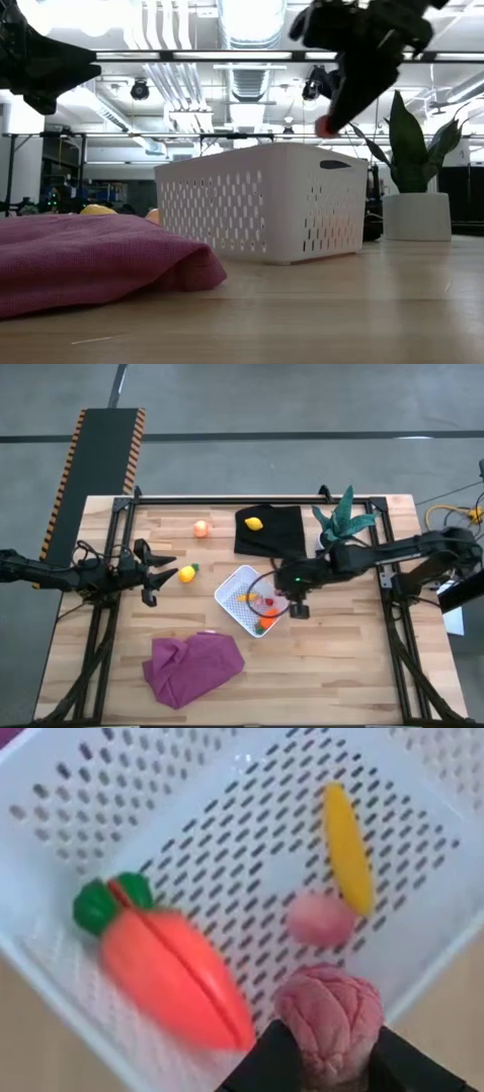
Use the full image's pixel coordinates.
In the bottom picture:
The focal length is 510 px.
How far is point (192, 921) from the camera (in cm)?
23.5
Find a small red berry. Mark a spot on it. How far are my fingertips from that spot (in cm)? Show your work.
Where the fingertips would meet: at (342, 1044), depth ~ 10.9 cm
Small red berry: at (321, 919), depth ~ 22.7 cm
Ahead = object depth - fingertip depth = 22.7 - 10.9 = 11.8 cm
Right of the fingertips ~ 0.2 cm
Down from the fingertips ~ -3.6 cm
Total distance = sqrt(ahead**2 + right**2 + down**2) = sqrt(11.8**2 + 0.2**2 + (-3.6)**2) = 12.3 cm
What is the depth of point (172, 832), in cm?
24.3
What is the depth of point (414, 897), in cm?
23.7
